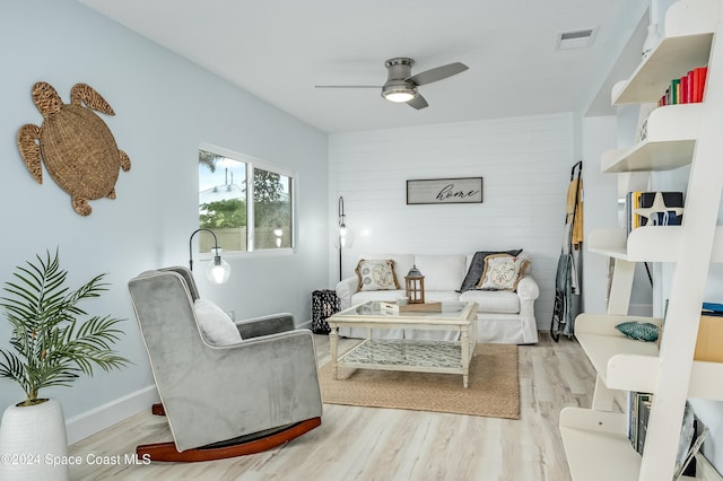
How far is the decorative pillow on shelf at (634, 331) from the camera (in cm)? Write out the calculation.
Edges: (615, 328), (659, 333)
Real span ≈ 16.9 cm
Apparent span = √((659 − 615)² + (333 − 328)²) = 44 px
Focal length ≈ 500 px
Depth = focal length × real span / apparent span = 500 × 16.9 / 44 = 192.0 cm
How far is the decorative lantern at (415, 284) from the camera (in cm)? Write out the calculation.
Edges: (413, 264), (414, 303)
Real span ≈ 33.0 cm
Apparent span = √((414 − 413)² + (303 − 264)²) = 39 px
Depth = focal length × real span / apparent span = 500 × 33.0 / 39 = 423.1 cm
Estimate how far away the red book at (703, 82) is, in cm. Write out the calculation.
Edges: (702, 66), (702, 101)
Real span ≈ 9.4 cm
Apparent span = 101 − 66 = 35 px
Depth = focal length × real span / apparent span = 500 × 9.4 / 35 = 134.3 cm
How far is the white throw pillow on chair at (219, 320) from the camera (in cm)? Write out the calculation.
Edges: (204, 299), (226, 345)
Real span ≈ 26.2 cm
Apparent span = √((226 − 204)² + (345 − 299)²) = 51 px
Depth = focal length × real span / apparent span = 500 × 26.2 / 51 = 256.9 cm
